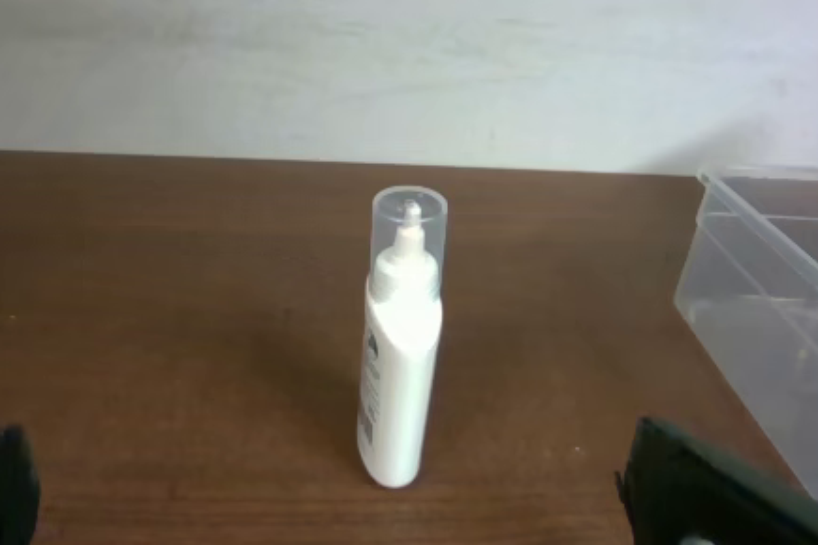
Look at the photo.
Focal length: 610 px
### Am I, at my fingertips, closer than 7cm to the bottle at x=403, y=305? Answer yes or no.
no

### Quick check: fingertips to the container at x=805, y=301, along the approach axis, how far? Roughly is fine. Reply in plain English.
Counting only the direction the gripper points, the container at x=805, y=301 is ahead of the jaw tips by 7in.

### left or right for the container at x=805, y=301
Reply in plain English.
In this image, the container at x=805, y=301 sits on the gripper's right.

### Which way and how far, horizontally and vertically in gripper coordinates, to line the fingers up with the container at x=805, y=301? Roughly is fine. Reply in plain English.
The sideways and vertical offset from the gripper's axis to the container at x=805, y=301 is 9in right and 3in down.

